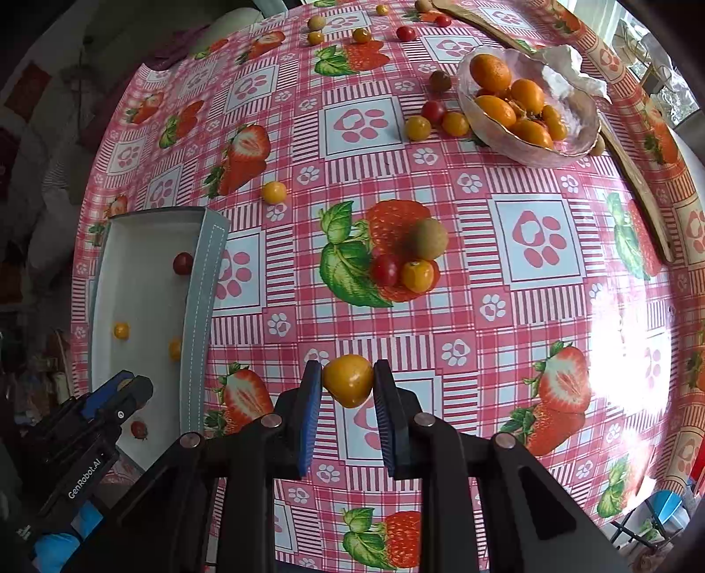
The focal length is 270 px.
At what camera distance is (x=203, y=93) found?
27.6 centimetres

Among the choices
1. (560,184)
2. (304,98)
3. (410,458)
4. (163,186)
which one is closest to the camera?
(410,458)

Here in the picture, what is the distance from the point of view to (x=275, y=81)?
239mm

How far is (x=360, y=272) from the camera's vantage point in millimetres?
194

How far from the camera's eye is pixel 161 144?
11.23 inches

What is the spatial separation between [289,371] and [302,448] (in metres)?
0.138

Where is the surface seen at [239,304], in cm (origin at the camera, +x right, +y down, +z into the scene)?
(-9.0, 0.3, 21.8)

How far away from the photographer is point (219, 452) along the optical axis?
64mm

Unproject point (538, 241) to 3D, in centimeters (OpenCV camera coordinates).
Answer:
(14.5, -4.4, 16.3)

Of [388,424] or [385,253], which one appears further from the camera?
[385,253]

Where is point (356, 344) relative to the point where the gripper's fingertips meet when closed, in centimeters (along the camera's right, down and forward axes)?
(0.6, -0.5, 6.1)

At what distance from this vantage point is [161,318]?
0.777 ft

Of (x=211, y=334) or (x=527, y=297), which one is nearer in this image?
(x=527, y=297)

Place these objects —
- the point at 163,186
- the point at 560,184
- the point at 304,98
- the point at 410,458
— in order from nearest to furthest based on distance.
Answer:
the point at 410,458
the point at 560,184
the point at 304,98
the point at 163,186

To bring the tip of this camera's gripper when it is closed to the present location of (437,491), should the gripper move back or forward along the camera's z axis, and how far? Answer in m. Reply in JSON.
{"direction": "back", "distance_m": 0.082}

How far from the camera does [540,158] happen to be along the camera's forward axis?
13.1cm

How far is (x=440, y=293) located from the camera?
0.179m

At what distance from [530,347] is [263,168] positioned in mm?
271

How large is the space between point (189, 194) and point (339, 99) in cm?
19.0

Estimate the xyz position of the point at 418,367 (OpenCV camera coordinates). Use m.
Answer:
(0.050, 0.046, 0.179)

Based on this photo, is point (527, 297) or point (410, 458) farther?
point (527, 297)

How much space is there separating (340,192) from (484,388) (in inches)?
7.17

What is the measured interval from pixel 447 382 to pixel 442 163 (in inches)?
6.53

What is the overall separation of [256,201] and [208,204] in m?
0.062

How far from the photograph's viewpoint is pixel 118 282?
0.268 metres

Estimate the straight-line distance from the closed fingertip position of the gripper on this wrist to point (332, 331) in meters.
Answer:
0.069

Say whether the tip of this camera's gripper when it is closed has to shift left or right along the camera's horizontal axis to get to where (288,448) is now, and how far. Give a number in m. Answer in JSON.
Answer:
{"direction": "left", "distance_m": 0.017}
